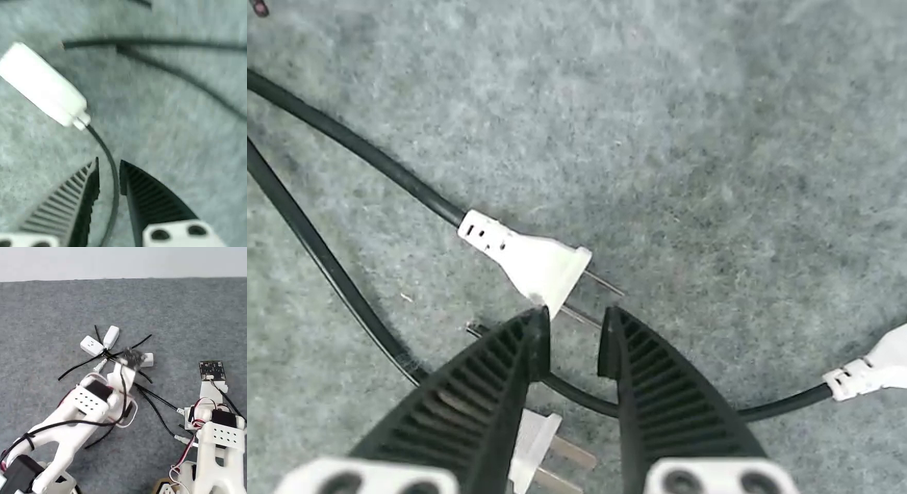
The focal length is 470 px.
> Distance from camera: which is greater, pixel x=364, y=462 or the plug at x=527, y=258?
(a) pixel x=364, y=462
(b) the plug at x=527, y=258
(b)
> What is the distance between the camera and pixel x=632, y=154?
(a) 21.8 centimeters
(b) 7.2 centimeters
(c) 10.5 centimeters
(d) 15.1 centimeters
(d)
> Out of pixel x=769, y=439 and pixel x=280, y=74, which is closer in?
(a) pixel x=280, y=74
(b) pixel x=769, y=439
(a)
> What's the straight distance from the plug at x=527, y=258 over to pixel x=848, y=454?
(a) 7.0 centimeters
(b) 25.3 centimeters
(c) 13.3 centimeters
(c)
